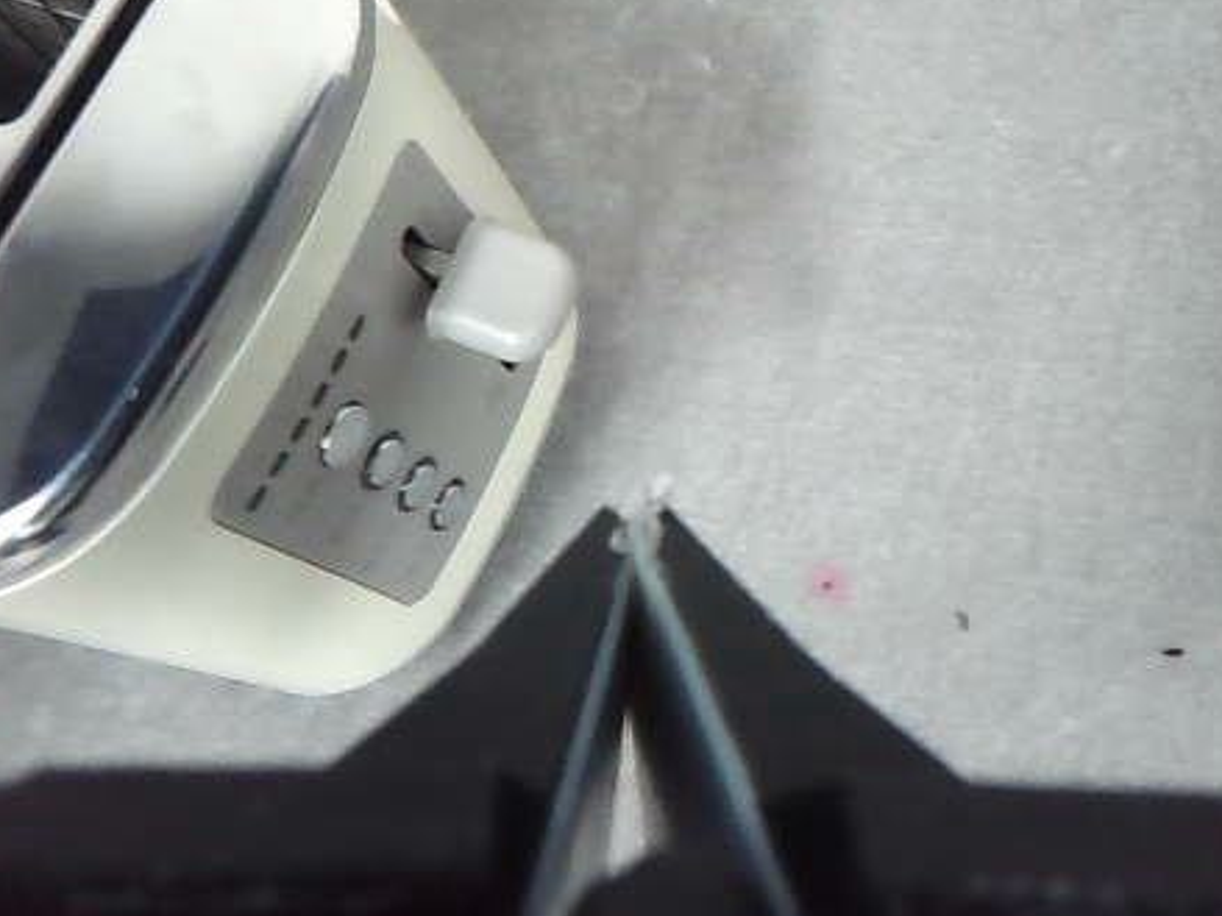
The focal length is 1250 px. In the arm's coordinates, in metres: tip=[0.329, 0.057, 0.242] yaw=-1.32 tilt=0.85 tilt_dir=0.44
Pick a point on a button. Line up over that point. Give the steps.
Button: at (499, 293)
Where the gripper would land: (819, 763)
Gap right in the image ≈ -0.052 m
Gap up in the image ≈ 0.078 m
Image right, in the arm's axes = (cos(yaw), sin(yaw)) = (cos(-1.32), sin(-1.32)) = (0.248, -0.969)
Image up, in the arm's axes = (-sin(yaw), cos(yaw)) = (0.969, 0.248)
Move = gap right * image right + gap up * image up = -0.052 * (0.248, -0.969) + 0.078 * (0.969, 0.248) = (0.063, 0.070) m
Target = tip + move = (0.329, 0.057) + (0.063, 0.070) = (0.392, 0.127) m
Length of the move = sqrt(0.063^2 + 0.070^2) = 0.094 m
Already lined up (within 0.02 m)? 0.094 >= 0.02, so no
